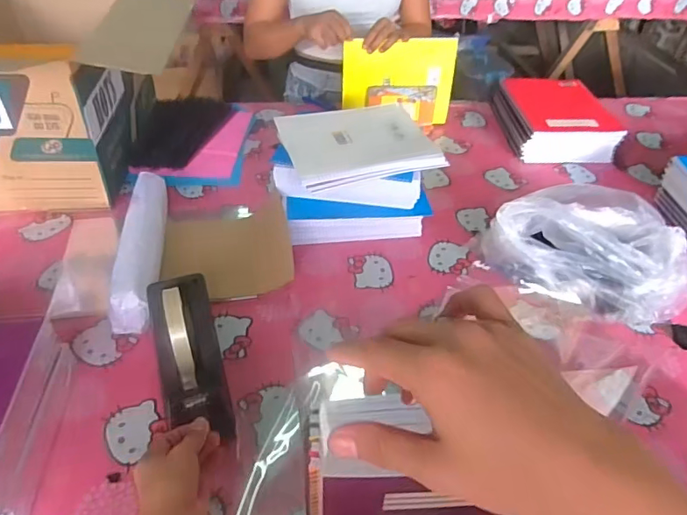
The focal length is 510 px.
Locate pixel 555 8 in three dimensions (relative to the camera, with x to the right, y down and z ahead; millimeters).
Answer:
(953, -1123, 2243)

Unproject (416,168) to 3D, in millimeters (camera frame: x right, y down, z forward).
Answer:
(126, -154, 878)

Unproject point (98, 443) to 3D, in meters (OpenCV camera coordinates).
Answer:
(-0.301, 0.228, 0.651)

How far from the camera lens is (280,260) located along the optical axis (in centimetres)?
91.5

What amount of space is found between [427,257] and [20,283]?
0.696 meters

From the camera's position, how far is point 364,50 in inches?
43.87

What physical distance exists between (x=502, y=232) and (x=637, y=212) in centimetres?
23.9

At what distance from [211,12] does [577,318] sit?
190.3cm

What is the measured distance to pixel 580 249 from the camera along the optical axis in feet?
2.600

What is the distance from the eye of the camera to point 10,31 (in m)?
1.171

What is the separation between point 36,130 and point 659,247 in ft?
3.415

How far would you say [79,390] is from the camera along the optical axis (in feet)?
2.325

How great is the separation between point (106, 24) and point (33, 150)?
250 mm

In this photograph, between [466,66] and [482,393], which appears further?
[466,66]

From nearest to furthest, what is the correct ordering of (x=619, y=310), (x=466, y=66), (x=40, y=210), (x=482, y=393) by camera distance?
1. (x=482, y=393)
2. (x=619, y=310)
3. (x=40, y=210)
4. (x=466, y=66)

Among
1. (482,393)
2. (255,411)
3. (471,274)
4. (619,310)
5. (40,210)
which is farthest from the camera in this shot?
(40,210)

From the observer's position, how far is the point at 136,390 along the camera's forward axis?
2.318ft

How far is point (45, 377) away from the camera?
62.8 cm

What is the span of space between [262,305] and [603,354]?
0.530m

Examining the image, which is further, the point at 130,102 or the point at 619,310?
the point at 130,102

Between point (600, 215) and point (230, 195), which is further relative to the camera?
point (230, 195)

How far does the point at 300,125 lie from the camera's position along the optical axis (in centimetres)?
92.4

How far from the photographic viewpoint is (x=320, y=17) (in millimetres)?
1082
